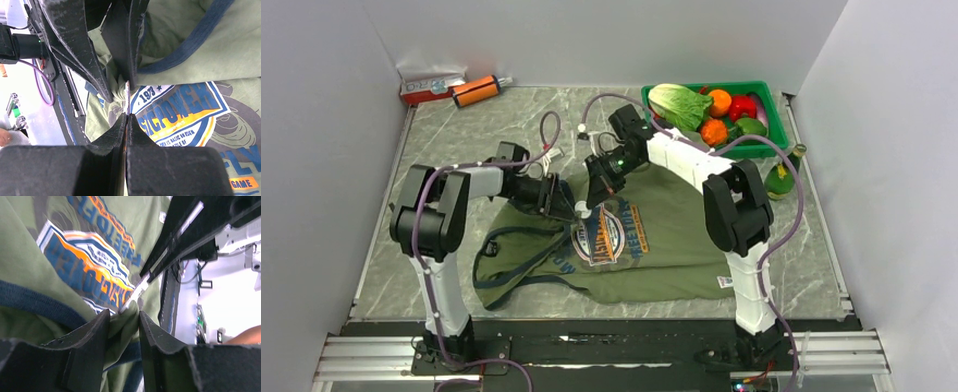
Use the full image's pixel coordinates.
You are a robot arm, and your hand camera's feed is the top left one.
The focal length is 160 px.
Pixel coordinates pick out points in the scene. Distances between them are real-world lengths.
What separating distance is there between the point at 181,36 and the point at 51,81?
390 millimetres

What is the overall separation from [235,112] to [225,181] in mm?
161

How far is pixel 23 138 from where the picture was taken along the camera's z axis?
0.909 meters

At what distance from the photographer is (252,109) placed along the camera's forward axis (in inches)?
6.06

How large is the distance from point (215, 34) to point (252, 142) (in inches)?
4.47

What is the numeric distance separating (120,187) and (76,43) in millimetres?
91

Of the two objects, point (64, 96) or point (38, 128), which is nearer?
point (64, 96)

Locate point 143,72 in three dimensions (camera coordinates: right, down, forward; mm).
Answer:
(12, -32, 205)

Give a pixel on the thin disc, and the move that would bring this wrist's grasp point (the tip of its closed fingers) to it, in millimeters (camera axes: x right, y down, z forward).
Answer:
[127,96], offset (0, -19, -2)

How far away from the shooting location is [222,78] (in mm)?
154

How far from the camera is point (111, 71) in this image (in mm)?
167

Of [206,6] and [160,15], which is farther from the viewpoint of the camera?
[160,15]

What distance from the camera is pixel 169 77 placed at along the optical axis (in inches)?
7.43

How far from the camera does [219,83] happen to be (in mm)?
168

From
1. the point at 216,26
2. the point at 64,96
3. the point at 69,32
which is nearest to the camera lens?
the point at 69,32

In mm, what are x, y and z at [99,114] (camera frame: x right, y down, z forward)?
(-63, 32, 299)

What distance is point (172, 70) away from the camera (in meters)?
0.186

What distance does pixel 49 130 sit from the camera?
55.0 cm
